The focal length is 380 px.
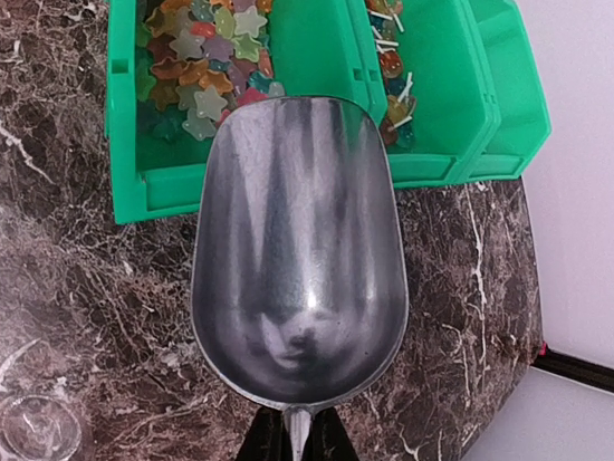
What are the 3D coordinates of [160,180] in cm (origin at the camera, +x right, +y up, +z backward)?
(-6.5, 2.2, -15.9)

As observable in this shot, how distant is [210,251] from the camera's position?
0.306 ft

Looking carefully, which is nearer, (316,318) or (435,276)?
(316,318)

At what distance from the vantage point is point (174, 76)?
0.20 m

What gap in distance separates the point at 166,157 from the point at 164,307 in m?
0.10

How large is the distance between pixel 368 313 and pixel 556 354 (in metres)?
0.71

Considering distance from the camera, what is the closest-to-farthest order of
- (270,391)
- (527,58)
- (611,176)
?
1. (270,391)
2. (527,58)
3. (611,176)

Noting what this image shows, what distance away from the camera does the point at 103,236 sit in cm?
20.7

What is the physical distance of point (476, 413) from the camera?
0.47 m

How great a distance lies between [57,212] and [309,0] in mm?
192

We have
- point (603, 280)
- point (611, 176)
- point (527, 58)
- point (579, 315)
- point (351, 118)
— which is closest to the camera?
point (351, 118)

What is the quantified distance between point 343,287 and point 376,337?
1.5 centimetres

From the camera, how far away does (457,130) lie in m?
0.26

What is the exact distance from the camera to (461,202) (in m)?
0.39

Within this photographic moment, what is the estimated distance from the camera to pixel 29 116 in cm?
17.5

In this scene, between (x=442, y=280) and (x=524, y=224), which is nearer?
(x=442, y=280)

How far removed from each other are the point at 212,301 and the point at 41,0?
0.739 feet

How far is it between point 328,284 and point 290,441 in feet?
0.12

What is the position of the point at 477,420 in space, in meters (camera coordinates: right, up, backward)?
(0.248, -0.274, -0.471)

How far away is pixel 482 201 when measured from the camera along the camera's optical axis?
1.337 ft

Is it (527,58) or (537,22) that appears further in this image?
(537,22)

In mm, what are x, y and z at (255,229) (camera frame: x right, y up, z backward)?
(-12, 0, -91)

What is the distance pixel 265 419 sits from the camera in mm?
78
